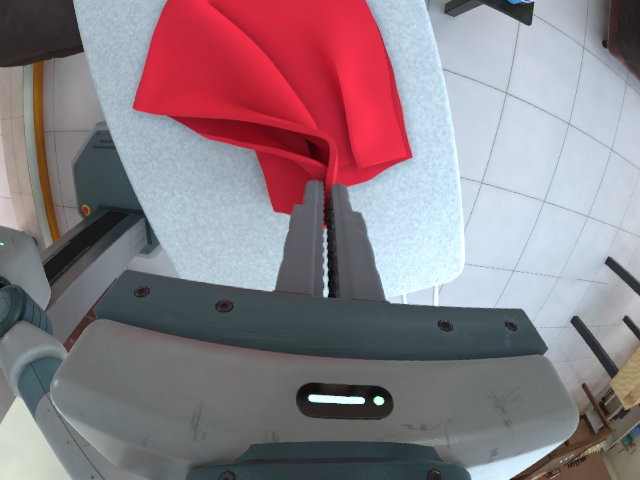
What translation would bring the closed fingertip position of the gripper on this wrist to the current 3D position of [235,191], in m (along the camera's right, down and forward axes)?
(-0.096, -0.024, 0.112)

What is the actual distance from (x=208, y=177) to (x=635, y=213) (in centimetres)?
245.7

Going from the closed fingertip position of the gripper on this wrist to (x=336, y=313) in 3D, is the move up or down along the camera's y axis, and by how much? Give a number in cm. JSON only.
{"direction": "down", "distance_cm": 4.7}

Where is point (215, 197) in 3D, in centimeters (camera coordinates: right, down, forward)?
(-11.7, -4.7, 32.1)

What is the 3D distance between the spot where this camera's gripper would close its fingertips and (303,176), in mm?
45

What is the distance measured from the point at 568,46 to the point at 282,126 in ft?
5.217

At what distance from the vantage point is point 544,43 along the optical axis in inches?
34.41

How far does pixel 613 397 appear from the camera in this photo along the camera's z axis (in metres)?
2.189

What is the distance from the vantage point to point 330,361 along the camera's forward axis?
6.1cm

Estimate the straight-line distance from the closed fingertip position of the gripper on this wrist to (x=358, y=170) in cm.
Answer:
11.0

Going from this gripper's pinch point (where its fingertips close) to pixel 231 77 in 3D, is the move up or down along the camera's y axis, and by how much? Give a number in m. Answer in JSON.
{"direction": "up", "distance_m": 0.113}

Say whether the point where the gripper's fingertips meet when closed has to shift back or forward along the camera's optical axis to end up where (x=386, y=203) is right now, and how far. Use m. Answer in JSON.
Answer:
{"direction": "forward", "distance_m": 0.119}

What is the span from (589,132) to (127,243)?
212.5 cm

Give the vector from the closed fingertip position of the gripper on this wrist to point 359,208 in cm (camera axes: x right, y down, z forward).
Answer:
(4.0, -0.6, 12.2)

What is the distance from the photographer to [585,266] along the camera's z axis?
1.433 m

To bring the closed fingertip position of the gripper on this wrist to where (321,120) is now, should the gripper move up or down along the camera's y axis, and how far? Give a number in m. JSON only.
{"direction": "up", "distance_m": 0.086}

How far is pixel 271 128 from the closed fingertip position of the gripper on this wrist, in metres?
0.087

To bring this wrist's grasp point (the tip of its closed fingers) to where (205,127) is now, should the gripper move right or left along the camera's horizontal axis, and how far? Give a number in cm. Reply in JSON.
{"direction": "left", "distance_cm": 10.9}

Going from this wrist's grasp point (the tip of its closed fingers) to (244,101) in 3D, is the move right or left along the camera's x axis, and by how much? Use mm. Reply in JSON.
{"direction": "left", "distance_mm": 68}

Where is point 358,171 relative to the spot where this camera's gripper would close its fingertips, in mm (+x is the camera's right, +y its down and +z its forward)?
(36, -41, 95)
